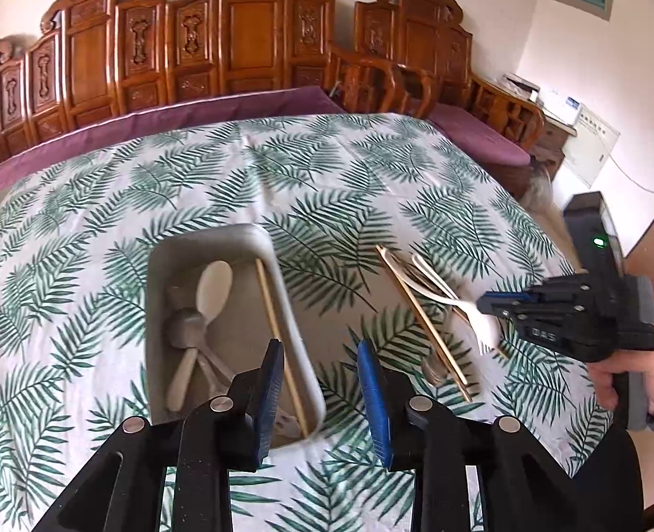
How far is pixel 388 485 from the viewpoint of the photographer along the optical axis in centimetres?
19.0

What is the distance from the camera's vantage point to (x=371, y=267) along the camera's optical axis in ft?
1.124

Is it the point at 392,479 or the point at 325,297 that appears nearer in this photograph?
the point at 392,479

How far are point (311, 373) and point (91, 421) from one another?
213 millimetres

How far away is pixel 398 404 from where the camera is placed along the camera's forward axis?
8.2 centimetres

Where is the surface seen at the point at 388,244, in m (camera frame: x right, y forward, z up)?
(0.078, 0.372, 0.027)

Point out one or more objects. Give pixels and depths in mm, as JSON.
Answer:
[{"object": "leaf-print tablecloth", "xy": [80, 283], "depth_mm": 269}, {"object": "white spoon", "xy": [213, 290], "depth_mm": 272}]

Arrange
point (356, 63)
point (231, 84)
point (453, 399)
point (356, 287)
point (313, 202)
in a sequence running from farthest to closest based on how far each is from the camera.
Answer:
point (231, 84) > point (356, 63) > point (313, 202) > point (356, 287) > point (453, 399)

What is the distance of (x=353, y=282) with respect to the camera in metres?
0.324

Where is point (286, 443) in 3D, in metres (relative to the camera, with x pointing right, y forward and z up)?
(-0.032, 0.205, -0.141)

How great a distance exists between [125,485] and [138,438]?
0.018m

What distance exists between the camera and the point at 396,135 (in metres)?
0.620

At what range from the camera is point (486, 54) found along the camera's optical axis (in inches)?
49.65

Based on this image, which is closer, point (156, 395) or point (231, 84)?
point (156, 395)

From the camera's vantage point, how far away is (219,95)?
3.360 feet

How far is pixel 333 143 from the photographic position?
0.543m

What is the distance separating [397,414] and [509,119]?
1.543 m

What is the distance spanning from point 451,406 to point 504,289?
190 mm
